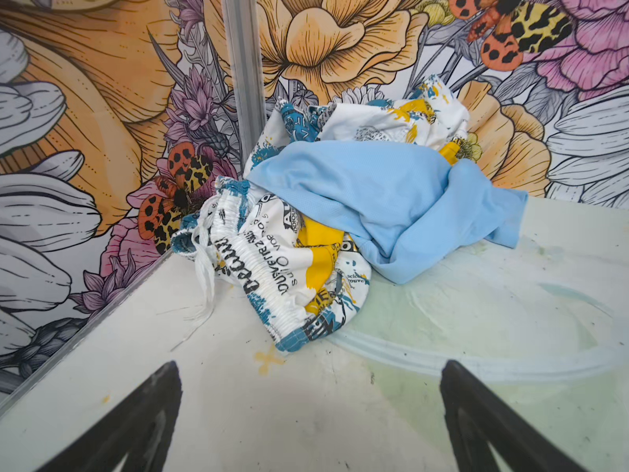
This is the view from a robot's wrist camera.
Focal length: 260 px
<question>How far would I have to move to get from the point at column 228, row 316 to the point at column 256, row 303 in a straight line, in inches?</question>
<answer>Somewhere around 1.9 in.</answer>
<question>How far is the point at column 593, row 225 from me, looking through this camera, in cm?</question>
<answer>I'd say 33.9 cm.</answer>
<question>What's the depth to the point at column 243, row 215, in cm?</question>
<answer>Estimated at 25.9 cm.</answer>
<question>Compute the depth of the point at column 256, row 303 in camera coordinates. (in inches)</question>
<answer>Somewhere near 7.9 in.</answer>
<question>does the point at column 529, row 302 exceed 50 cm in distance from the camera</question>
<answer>no</answer>
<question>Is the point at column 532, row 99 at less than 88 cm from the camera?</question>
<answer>yes</answer>
